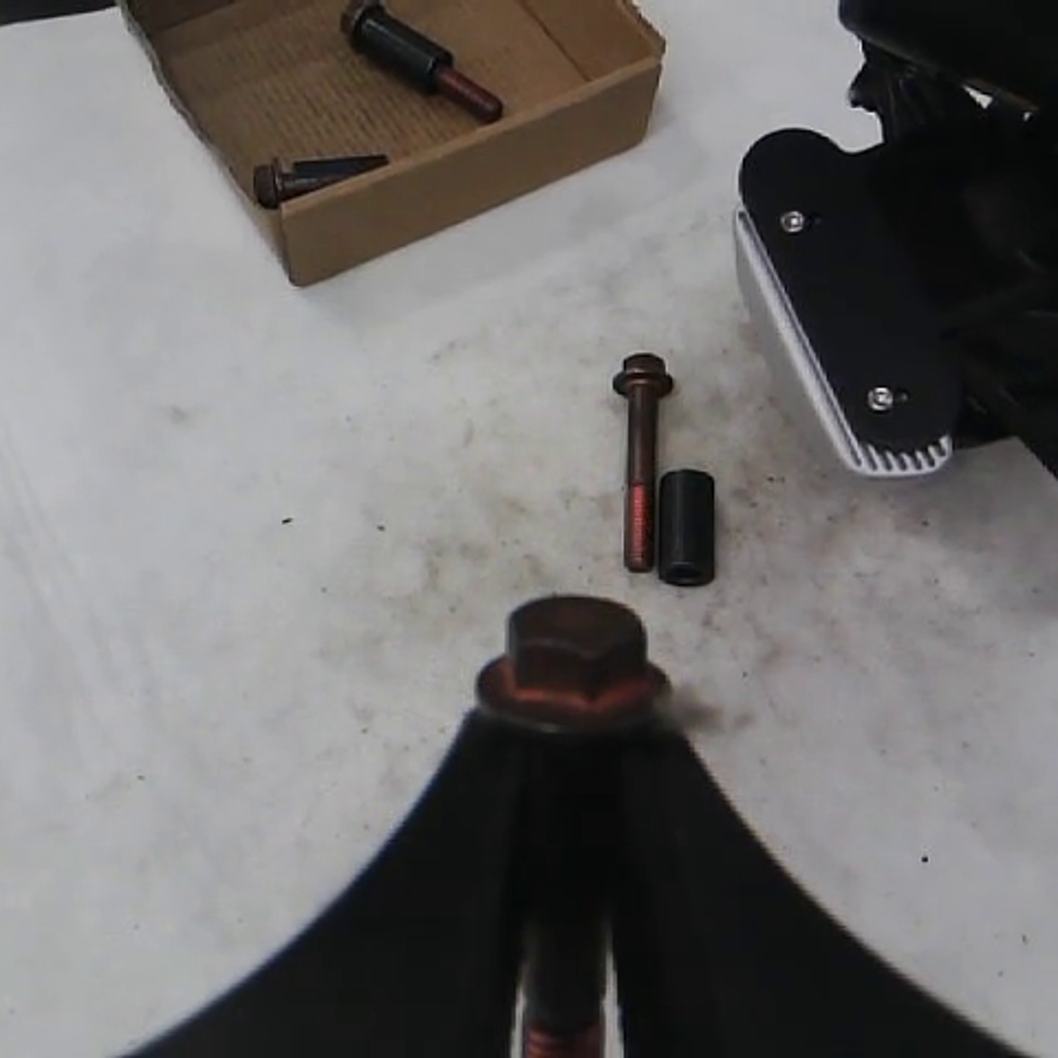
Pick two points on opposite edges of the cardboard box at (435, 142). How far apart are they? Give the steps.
Real size ≈ 16.4 cm
Endpoints: (208, 142), (638, 142)
Size in the image = 638 − 208 = 430 px
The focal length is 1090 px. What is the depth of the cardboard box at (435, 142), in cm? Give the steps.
Distance = focal length × real size / size in the image = 1090 × 16.4 / 430 = 41.6 cm
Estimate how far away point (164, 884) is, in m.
0.290
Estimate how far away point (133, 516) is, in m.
0.340
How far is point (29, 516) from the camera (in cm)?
33.8
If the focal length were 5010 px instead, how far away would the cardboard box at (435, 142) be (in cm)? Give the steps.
Distance = focal length × real size / size in the image = 5010 × 16.4 / 430 = 191.1 cm
